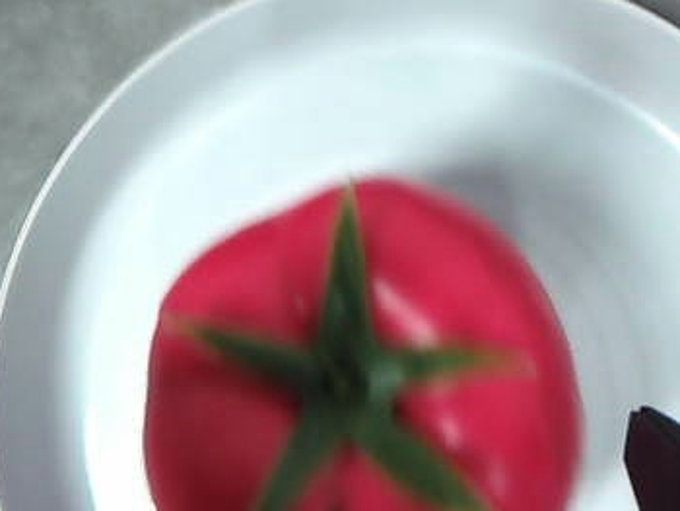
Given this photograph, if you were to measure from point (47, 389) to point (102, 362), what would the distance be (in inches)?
0.54

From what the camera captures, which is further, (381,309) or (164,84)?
(164,84)

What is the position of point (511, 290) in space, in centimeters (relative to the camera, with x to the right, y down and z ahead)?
(2.8, 0.6, 14.3)

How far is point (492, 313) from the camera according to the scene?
0.14 meters

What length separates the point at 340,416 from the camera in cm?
13.5

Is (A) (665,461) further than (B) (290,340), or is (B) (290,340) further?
(B) (290,340)

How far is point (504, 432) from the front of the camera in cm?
13.6

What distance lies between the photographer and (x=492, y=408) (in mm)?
136

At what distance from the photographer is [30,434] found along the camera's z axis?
0.20 metres

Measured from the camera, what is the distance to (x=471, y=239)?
0.15 m

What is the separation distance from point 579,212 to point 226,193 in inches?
3.11

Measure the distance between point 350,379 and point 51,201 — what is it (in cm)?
9.7

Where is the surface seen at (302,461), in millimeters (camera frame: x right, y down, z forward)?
(-6, 31, 134)

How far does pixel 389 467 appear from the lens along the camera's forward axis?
133 millimetres

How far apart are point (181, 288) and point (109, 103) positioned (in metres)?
0.06

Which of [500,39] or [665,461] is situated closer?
[665,461]

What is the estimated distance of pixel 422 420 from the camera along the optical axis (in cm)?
13.6

